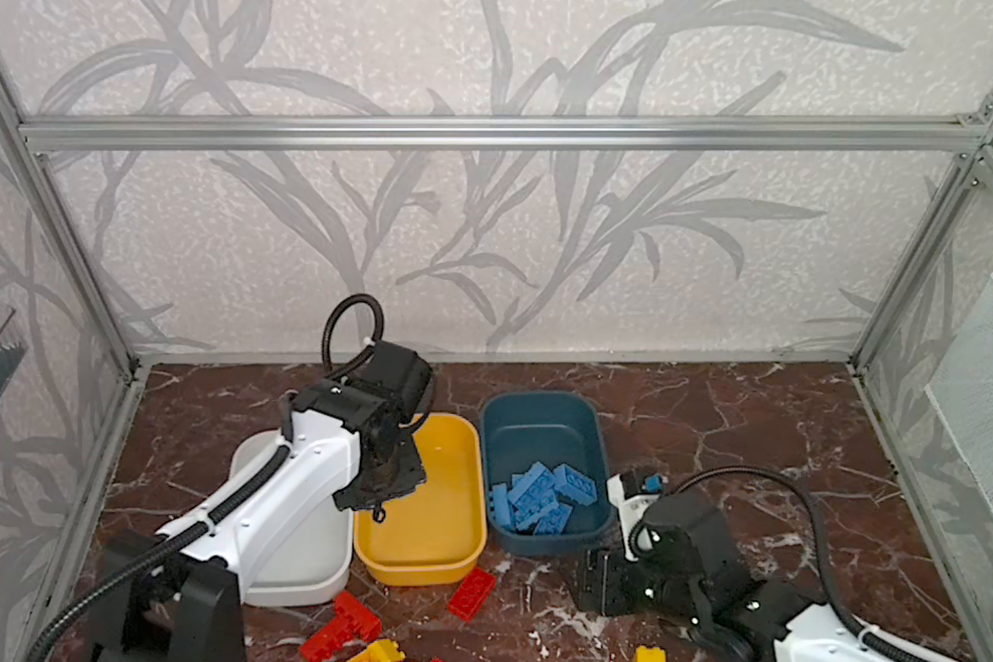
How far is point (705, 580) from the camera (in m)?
0.656
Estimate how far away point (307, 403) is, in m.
0.651
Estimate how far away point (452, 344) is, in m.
1.256
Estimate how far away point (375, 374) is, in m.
0.738
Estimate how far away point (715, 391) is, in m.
1.196
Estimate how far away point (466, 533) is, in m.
1.026
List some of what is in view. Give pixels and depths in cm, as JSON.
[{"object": "red lego brick", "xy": [352, 621], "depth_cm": 91.9}, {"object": "red lego brick near yellow container", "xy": [479, 584], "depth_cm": 96.1}, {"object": "red lego brick long", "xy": [322, 646], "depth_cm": 90.3}, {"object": "blue lego brick near container", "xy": [566, 479], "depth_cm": 101.6}, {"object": "teal plastic container", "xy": [521, 430], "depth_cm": 113.2}]
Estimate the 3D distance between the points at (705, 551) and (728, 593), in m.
0.049
